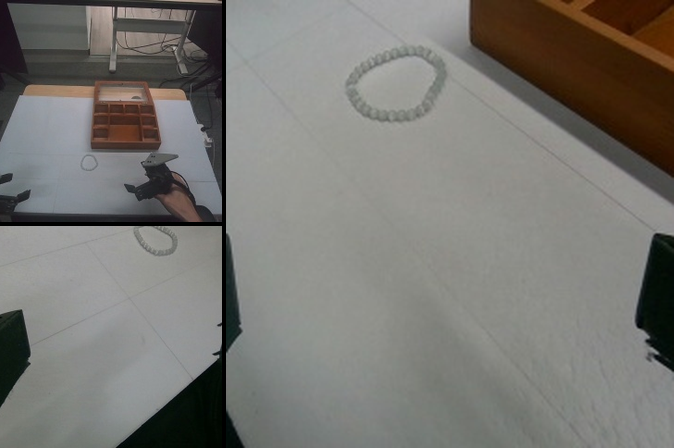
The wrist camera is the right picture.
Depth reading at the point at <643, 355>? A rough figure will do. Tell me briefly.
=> Estimated at 18 centimeters.
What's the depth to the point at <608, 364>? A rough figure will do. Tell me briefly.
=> Its depth is about 17 centimeters.
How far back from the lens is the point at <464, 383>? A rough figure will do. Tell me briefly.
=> About 17 centimeters from the camera.
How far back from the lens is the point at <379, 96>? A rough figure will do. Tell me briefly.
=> Maybe 25 centimeters.
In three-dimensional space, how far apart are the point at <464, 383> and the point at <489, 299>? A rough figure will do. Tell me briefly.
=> Around 4 centimeters.
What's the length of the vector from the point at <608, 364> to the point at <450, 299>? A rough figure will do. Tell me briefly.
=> I'd say 7 centimeters.
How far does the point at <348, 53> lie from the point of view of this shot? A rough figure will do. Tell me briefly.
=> Roughly 27 centimeters from the viewpoint.
